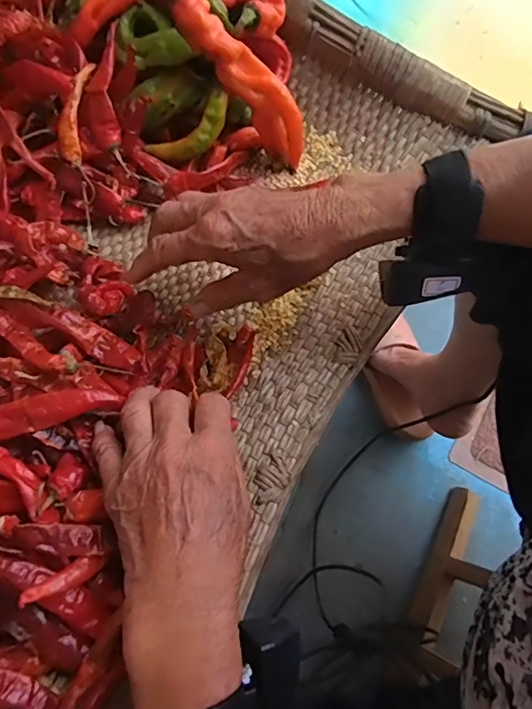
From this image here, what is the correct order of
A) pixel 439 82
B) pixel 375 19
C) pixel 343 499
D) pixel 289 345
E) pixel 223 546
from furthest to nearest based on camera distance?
1. pixel 375 19
2. pixel 343 499
3. pixel 439 82
4. pixel 289 345
5. pixel 223 546

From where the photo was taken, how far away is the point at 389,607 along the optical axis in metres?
0.699

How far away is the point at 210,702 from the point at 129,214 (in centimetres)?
33.2

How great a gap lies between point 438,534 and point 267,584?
248mm

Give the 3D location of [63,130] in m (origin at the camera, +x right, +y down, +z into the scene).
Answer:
(-0.154, -0.171, 0.386)

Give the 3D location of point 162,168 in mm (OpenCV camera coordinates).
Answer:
(-83, -150, 407)

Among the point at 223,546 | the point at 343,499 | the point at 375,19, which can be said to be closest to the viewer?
the point at 223,546

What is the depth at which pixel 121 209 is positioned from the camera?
40.5 cm

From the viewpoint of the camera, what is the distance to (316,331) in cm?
39.5

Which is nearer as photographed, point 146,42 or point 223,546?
point 223,546

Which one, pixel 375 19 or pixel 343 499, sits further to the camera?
pixel 375 19

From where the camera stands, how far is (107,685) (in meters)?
0.284

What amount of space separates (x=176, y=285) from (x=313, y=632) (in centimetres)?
49.4

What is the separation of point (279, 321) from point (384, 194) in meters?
0.145

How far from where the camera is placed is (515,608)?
0.314 metres

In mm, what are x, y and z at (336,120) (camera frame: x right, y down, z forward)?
(66, -219, 467)

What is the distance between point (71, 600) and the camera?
0.946 ft

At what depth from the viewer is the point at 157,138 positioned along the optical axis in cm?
43.5

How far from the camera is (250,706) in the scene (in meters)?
0.258

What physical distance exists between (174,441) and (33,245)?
0.193 metres

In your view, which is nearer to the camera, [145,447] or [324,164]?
[145,447]

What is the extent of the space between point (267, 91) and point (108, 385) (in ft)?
0.845

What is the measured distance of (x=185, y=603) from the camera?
250mm
